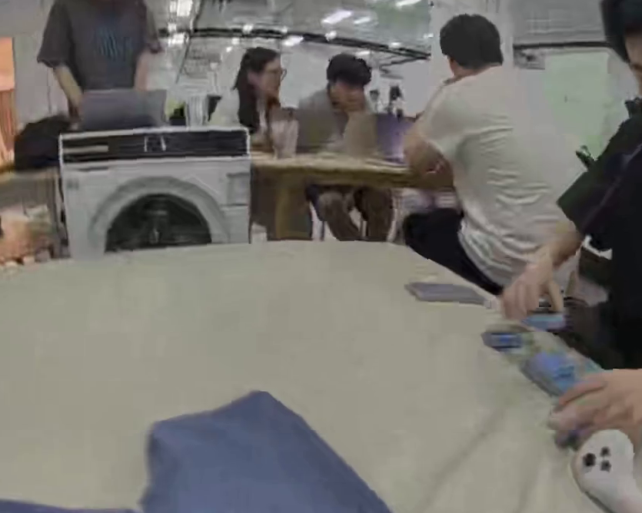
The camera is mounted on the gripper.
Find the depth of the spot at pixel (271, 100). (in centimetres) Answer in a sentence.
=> The spot at pixel (271, 100) lies at roughly 200.7cm from the camera.
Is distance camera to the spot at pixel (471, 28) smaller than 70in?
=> Yes.
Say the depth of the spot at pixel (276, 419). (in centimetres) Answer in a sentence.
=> The camera is separated from the spot at pixel (276, 419) by 39.3cm.
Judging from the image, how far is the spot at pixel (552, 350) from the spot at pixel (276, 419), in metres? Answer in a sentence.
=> The spot at pixel (552, 350) and the spot at pixel (276, 419) sit about 0.500m from each other.
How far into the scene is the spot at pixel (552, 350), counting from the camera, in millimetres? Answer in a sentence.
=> Seen from the camera, the spot at pixel (552, 350) lies at a depth of 658mm.
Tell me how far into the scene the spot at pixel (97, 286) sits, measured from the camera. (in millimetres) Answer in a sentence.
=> From the viewpoint of this photo, the spot at pixel (97, 286) is 708mm away.
